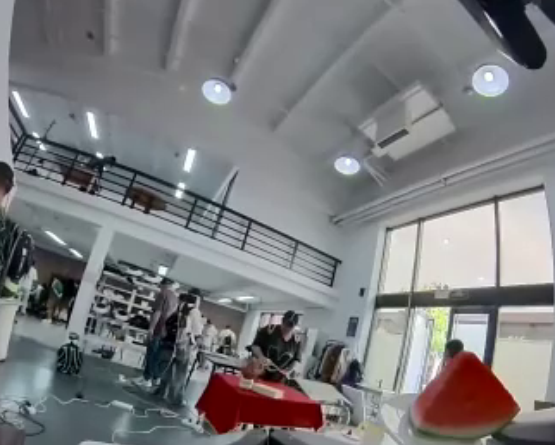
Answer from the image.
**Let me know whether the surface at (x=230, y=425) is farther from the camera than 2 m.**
no

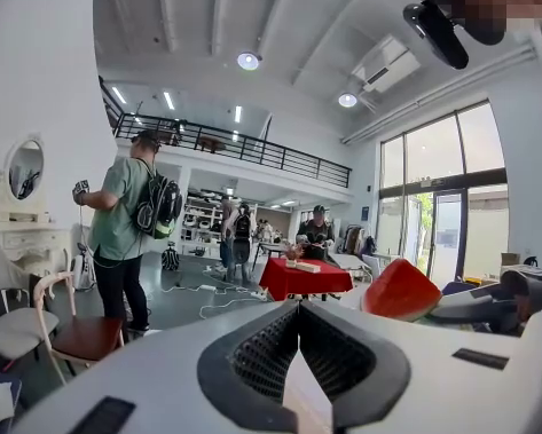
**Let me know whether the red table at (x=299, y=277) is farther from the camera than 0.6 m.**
yes

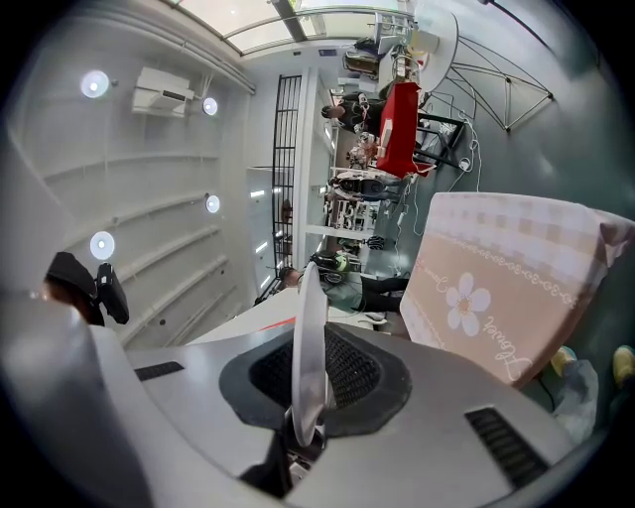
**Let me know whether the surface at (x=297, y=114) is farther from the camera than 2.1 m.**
yes

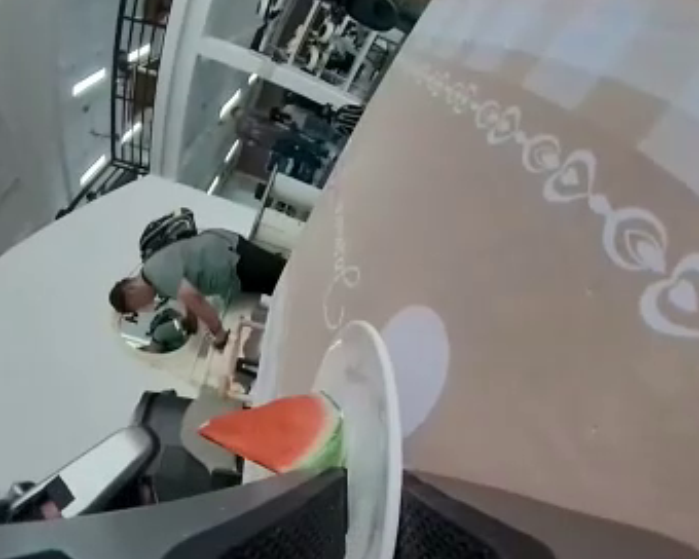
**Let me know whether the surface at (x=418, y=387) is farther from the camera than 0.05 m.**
yes

